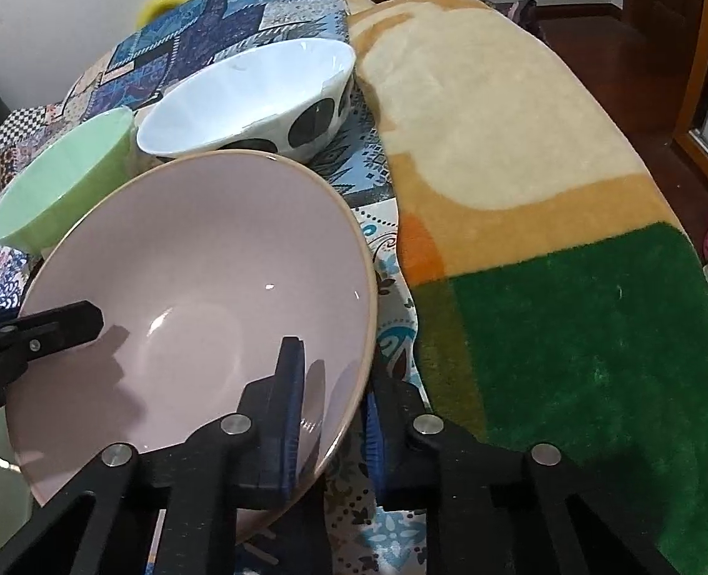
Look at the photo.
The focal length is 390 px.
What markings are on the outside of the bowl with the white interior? Large dark spots
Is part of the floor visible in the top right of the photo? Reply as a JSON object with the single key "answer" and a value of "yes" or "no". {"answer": "yes"}
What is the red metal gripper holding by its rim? The gripper is black; it holds a pinkish bowl.
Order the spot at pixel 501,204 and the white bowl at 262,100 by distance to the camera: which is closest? The spot at pixel 501,204, I think.
